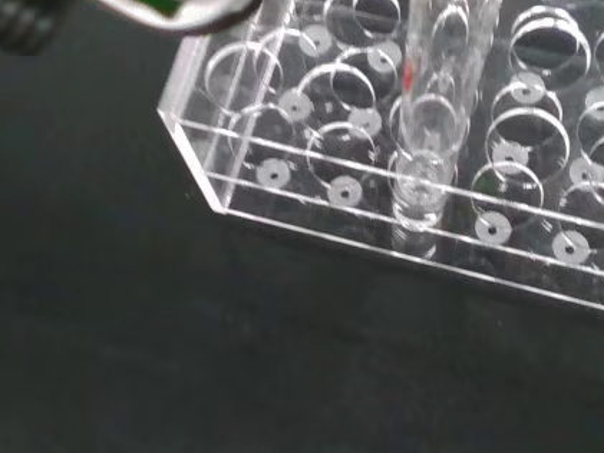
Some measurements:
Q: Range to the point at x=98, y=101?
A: It's about 300 millimetres away.
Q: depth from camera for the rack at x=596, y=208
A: The rack at x=596, y=208 sits about 271 millimetres away.
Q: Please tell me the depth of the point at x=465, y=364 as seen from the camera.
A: I'd estimate 263 millimetres.
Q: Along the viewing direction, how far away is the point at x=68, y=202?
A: I'd say 290 millimetres.
